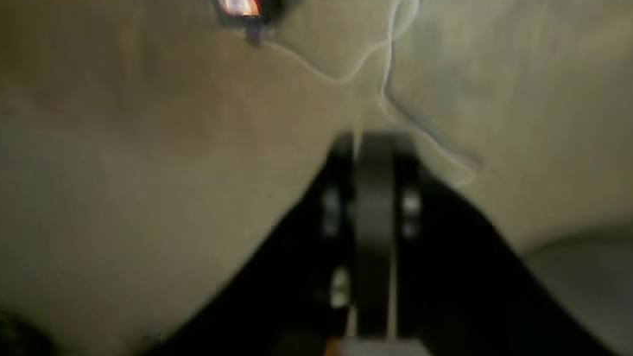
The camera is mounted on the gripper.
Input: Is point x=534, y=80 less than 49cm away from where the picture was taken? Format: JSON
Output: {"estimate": true}
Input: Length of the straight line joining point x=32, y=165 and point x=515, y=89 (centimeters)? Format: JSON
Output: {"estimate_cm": 31.5}
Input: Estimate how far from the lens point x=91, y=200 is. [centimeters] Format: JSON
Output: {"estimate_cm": 35.7}
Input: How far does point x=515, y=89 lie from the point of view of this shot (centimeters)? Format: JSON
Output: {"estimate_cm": 23.6}
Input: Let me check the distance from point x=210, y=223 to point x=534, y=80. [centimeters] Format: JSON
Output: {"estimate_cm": 23.4}
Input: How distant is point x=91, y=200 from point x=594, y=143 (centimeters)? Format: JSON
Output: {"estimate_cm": 33.1}
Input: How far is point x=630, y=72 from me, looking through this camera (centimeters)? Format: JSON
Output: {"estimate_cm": 21.7}
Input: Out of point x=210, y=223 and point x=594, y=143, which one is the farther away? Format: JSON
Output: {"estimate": "point x=210, y=223"}
